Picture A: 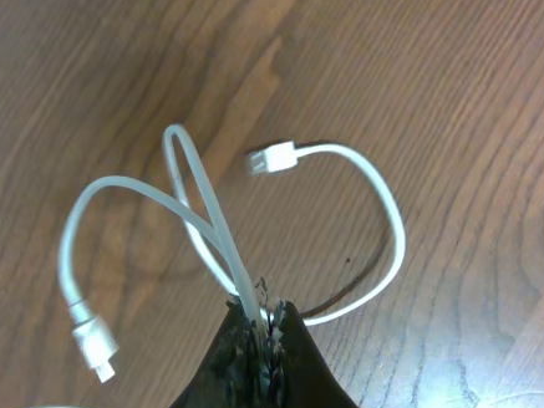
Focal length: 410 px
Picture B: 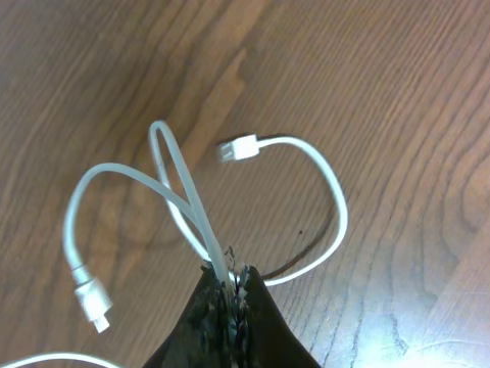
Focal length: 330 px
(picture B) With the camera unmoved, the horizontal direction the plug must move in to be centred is right.
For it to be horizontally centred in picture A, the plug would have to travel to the right.
